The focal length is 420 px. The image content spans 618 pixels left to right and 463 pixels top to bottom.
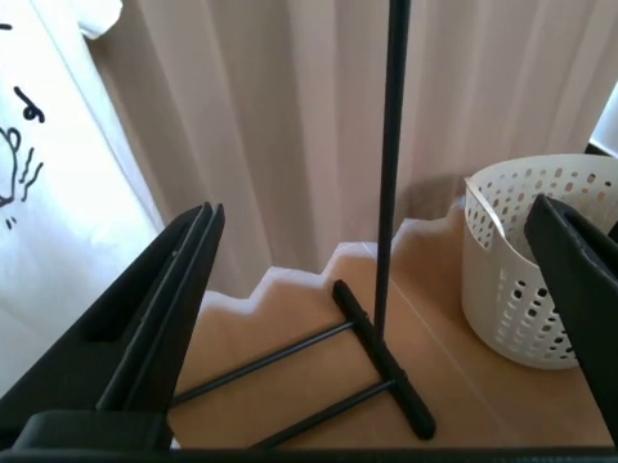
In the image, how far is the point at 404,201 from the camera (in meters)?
1.15

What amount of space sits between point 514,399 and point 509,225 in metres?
0.41

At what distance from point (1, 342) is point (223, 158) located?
51.3 cm

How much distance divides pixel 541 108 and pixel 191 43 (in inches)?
37.39

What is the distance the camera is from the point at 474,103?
1.00 metres

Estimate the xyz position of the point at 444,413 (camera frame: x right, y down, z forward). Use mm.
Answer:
(277, 372, 837)

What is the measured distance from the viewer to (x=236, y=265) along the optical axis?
3.202ft

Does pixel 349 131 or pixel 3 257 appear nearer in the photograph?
pixel 3 257

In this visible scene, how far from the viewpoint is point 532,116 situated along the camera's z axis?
1131mm

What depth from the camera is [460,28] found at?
842 mm

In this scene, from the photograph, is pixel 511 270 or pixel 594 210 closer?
pixel 511 270

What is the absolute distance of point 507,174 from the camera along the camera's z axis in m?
0.91

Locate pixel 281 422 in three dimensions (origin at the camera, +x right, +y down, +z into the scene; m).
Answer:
(-0.055, 0.389, 0.862)

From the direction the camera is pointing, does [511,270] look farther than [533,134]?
No

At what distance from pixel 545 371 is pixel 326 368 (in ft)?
1.57

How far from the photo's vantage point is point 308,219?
3.287 feet

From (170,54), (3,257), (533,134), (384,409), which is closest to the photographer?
(3,257)

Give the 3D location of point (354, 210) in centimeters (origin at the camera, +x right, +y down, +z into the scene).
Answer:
(12.2, -5.6, 110.6)

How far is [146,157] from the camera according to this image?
770 millimetres

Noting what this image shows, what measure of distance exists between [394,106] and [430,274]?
681 mm

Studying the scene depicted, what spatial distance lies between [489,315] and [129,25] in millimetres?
815

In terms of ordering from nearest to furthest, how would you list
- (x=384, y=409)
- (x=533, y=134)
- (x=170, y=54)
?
(x=170, y=54) < (x=384, y=409) < (x=533, y=134)

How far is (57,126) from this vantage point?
1.525 feet
